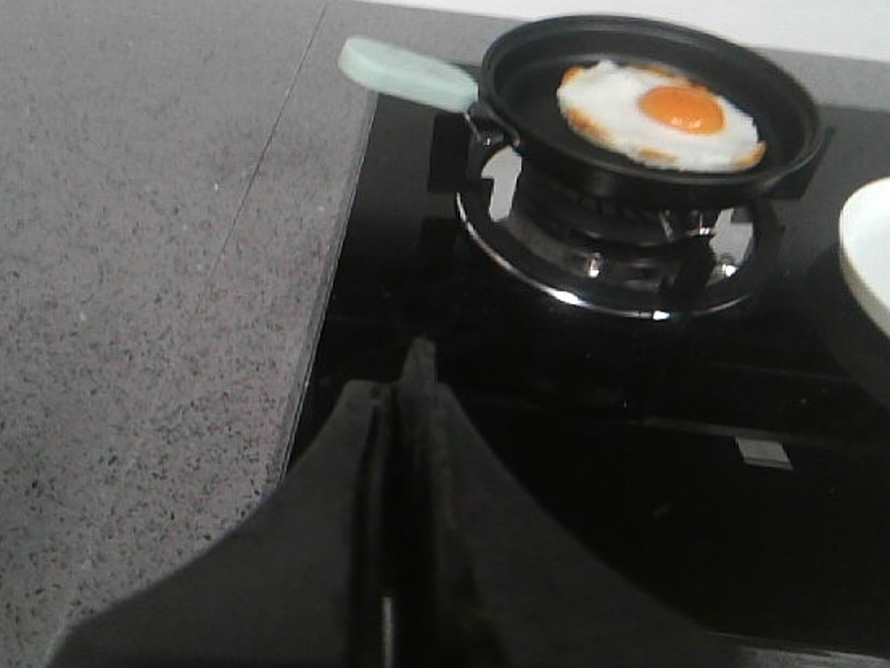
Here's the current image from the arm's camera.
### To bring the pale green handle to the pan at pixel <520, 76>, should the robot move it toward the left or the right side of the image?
right

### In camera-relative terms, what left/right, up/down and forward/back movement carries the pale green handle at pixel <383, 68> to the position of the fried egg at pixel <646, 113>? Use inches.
right 5.1, then down 0.2, then forward 2.9

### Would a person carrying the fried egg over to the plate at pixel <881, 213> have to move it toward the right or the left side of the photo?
right

